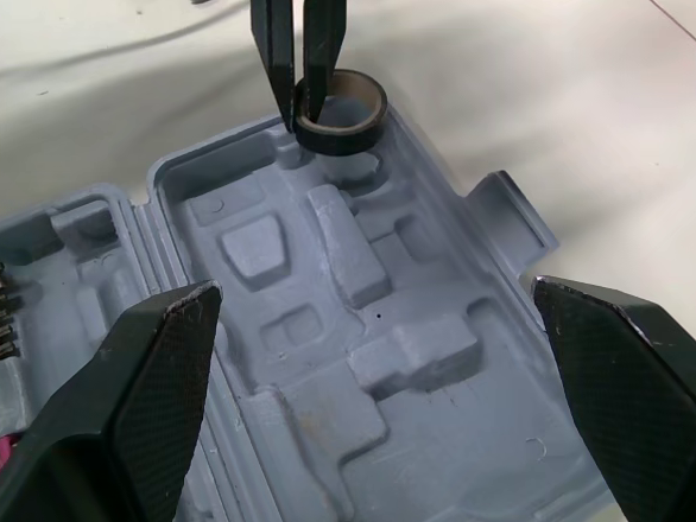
[INFO] depth offset point (183,2) relative to point (568,309) (cm): 19.2
[INFO] point (519,265) observed depth (cm): 18.7
[INFO] more distant of point (467,458) / point (86,211): point (86,211)
[INFO] true distance point (568,309) to point (519,265) (cm): 10.1
[INFO] range point (157,21) to point (68,76) (cm): 6.1
[INFO] point-to-point distance point (86,211)–point (183,2) (cm): 16.1
[INFO] measured depth of point (157,21) (cm): 27.4
[INFO] point (68,76) depth (cm): 25.6
